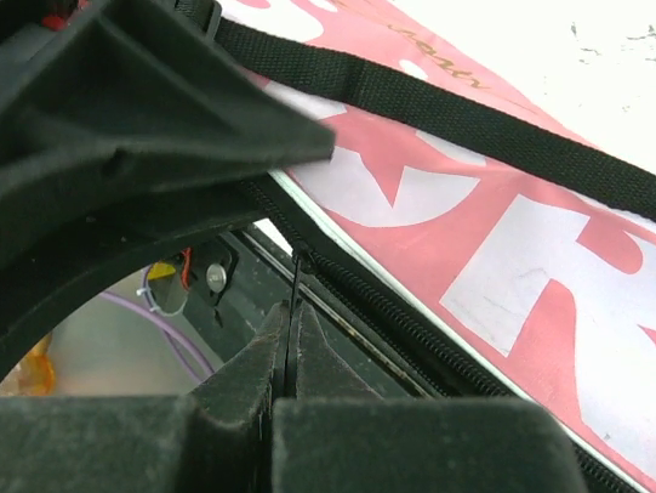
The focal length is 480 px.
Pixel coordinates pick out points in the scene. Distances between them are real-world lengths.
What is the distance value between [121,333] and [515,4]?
1.914 ft

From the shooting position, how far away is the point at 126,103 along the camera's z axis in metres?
0.126

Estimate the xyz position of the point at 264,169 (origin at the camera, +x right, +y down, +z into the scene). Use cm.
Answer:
(-1.9, -2.3, 14.5)

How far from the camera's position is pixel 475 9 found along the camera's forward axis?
12.44 inches

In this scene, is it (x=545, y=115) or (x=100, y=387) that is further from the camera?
(x=100, y=387)

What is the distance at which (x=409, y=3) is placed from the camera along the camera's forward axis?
1.132ft

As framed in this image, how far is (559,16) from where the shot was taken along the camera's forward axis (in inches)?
11.21

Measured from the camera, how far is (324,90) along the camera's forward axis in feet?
0.631

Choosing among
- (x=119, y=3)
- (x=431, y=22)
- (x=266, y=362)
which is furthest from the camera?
(x=431, y=22)

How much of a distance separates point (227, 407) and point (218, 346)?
0.450 metres

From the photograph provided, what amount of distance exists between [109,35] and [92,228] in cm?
5.2

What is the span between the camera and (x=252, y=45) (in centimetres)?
18.3

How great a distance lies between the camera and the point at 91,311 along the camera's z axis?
684mm

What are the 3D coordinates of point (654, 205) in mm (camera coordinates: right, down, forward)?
(156, -19, 231)

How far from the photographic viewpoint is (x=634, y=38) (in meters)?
0.262

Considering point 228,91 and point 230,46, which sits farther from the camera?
point 230,46

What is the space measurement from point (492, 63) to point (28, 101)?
0.936ft

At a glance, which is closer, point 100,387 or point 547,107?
point 547,107

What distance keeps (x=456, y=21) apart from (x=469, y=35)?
1.5 cm

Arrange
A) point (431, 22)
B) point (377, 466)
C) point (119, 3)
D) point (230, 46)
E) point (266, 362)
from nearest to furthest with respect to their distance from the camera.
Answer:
point (377, 466)
point (266, 362)
point (119, 3)
point (230, 46)
point (431, 22)

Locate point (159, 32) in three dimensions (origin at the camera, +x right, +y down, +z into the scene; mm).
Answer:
(-50, -64, 140)

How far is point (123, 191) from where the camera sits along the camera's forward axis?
0.375ft
